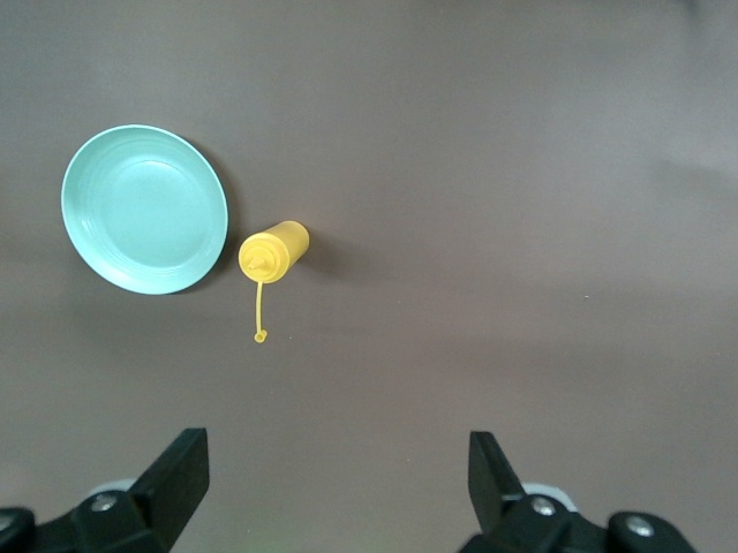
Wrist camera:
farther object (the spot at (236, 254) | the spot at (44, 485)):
The spot at (44, 485).
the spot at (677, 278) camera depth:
21.7 inches.
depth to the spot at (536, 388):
23.2 inches.
